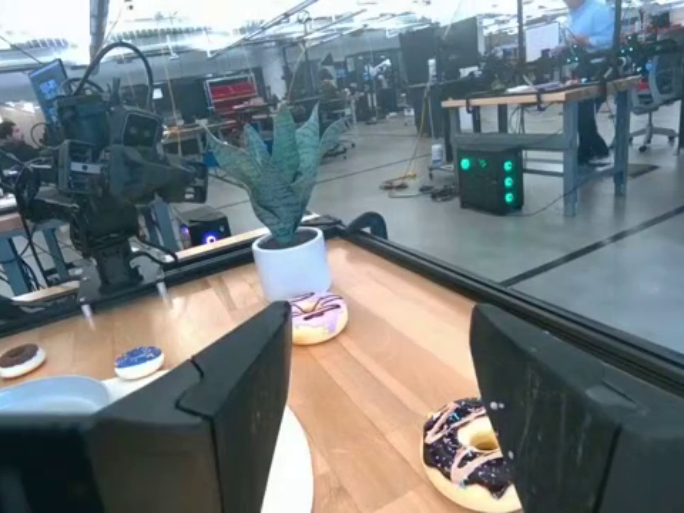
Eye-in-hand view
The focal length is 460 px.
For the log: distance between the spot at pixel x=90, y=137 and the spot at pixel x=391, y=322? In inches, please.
Just about 17.6 in.
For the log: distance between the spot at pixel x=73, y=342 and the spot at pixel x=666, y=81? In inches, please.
Just about 201.4 in.
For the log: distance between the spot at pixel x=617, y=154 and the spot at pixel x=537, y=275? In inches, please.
Just about 75.3 in.
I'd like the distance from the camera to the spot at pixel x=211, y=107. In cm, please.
It's 442.6 cm away.
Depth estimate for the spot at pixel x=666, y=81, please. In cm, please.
Depth: 414.1 cm.
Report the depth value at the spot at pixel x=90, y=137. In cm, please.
Around 58.8 cm.
